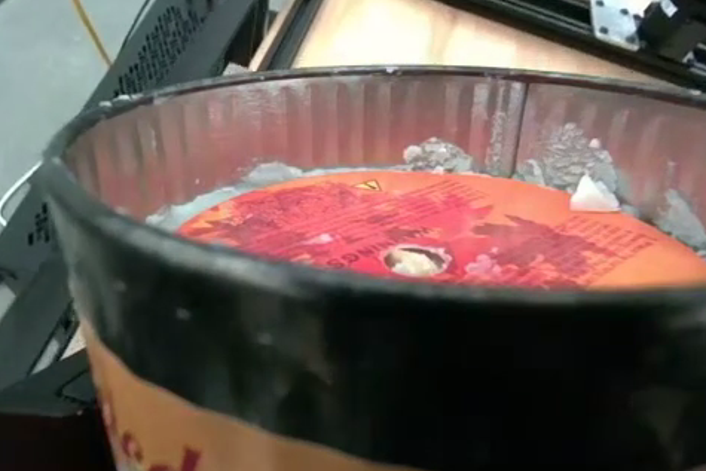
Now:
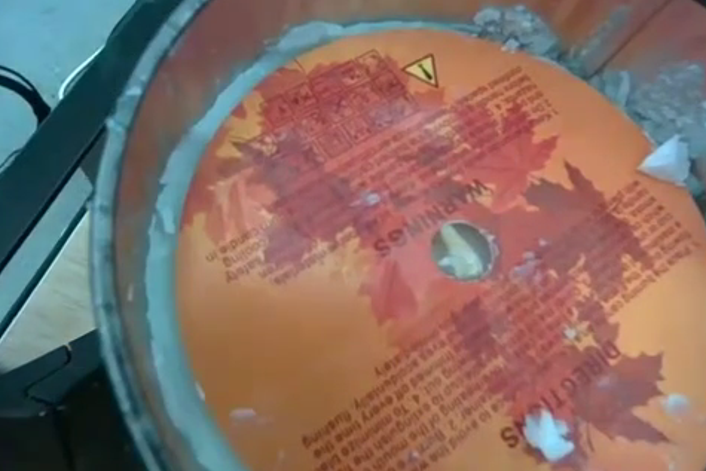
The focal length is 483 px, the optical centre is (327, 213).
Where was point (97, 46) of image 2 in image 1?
[33, 162]
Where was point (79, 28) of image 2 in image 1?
[15, 145]
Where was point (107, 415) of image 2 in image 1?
on the gripper
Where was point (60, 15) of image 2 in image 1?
out of view
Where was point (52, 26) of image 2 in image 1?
out of view
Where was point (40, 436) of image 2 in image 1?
on the gripper
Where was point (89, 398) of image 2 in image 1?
on the gripper
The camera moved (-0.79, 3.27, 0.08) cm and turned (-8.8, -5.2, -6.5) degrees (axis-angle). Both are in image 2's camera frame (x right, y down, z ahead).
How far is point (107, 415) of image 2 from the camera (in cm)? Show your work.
In image 1: it moves with the camera, so can't triangulate
Depth ≈ 6.9 cm
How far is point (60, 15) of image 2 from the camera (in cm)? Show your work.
In image 1: out of view, so can't triangulate
Depth ≈ 128.4 cm
